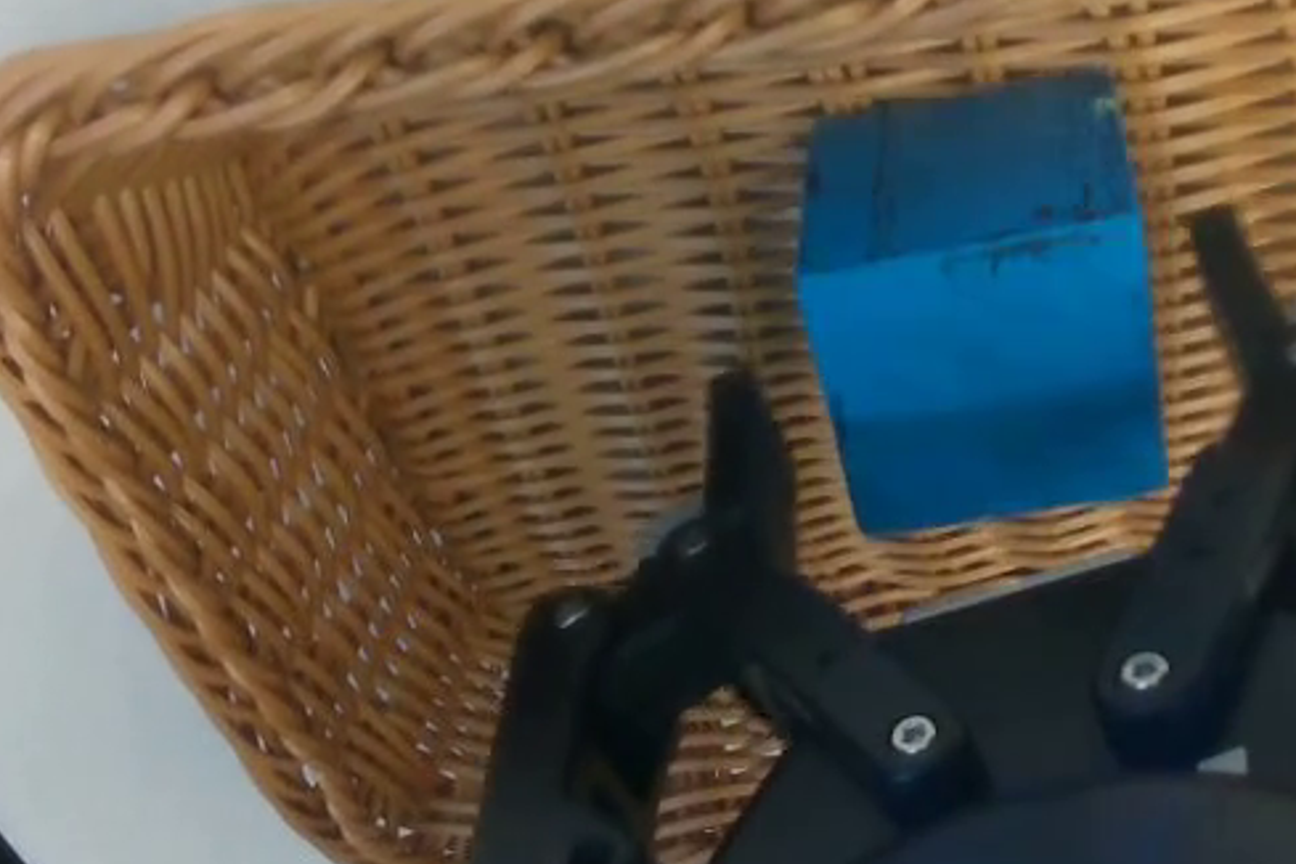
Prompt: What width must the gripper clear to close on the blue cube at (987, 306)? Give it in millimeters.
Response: 48 mm

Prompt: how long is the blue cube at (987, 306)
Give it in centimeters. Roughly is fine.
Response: 7 cm

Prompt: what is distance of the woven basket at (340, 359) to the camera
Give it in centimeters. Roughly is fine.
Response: 31 cm

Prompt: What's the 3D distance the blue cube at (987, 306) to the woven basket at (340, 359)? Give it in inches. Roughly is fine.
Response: 5 in

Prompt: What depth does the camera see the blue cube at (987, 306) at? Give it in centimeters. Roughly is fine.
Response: 23 cm

